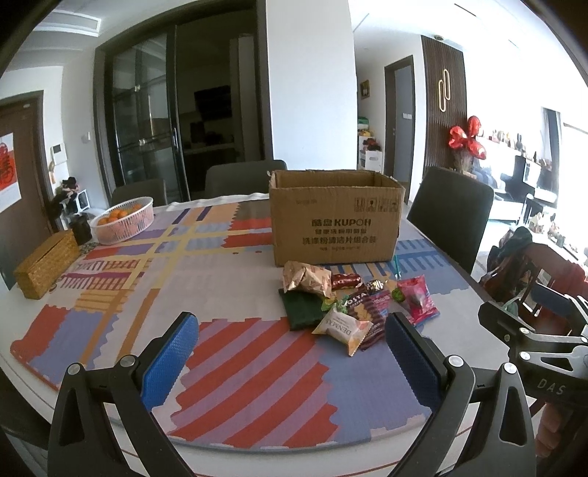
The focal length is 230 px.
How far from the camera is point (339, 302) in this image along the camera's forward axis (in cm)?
32.1

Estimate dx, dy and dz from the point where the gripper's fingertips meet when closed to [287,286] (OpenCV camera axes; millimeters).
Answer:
(-6, 19, 204)

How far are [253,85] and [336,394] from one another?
1.774 meters

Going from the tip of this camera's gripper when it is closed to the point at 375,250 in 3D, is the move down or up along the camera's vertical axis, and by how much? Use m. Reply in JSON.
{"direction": "up", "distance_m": 0.033}

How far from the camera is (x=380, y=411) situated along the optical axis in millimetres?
180

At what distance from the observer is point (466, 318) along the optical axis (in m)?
0.271

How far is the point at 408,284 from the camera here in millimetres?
308

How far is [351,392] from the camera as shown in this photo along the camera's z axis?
0.209m

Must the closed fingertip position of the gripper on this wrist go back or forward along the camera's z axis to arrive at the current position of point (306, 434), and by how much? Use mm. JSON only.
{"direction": "forward", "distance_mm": 38}

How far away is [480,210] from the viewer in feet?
1.920

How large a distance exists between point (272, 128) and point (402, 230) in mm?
1219

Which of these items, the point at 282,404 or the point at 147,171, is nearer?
the point at 282,404

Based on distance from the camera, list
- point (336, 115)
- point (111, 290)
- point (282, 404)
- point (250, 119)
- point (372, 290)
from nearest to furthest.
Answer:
point (282, 404) → point (372, 290) → point (111, 290) → point (336, 115) → point (250, 119)

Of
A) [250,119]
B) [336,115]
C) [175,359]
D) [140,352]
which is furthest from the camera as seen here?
[250,119]

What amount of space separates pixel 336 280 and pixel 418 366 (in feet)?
0.956

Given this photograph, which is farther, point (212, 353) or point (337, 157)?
point (337, 157)

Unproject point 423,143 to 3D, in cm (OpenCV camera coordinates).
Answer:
(155.3, -125.4, 211.6)

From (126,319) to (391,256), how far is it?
0.507 metres

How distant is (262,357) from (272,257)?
0.754ft

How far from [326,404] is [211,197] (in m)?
0.921

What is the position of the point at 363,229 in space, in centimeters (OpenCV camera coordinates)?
(12.6, -3.5, 38.0)

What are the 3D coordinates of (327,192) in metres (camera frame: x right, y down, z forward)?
(0.057, -0.090, 0.345)

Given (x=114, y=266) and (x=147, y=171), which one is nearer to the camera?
(x=114, y=266)

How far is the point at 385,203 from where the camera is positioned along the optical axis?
0.353m

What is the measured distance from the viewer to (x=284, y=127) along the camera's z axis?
137.8cm

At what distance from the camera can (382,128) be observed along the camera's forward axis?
3.174 m

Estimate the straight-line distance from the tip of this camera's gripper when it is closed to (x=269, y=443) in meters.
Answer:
0.160
